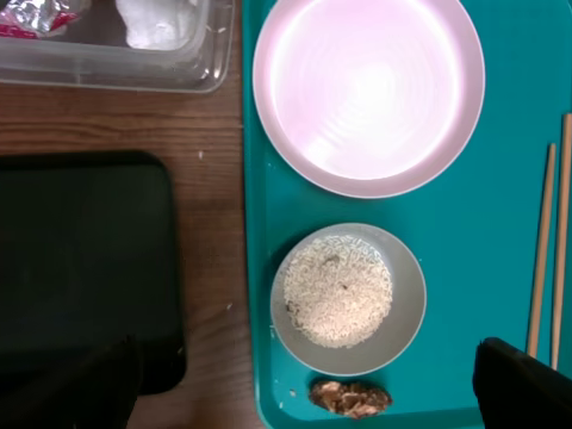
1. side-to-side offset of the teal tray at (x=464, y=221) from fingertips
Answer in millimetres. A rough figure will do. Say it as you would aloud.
right: one hundred thirty-eight millimetres
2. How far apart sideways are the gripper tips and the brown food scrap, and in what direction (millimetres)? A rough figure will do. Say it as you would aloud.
right: forty-two millimetres
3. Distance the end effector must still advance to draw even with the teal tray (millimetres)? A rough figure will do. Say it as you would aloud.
two hundred thirty-seven millimetres
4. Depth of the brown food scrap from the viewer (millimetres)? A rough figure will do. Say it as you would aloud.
three hundred thirty-one millimetres
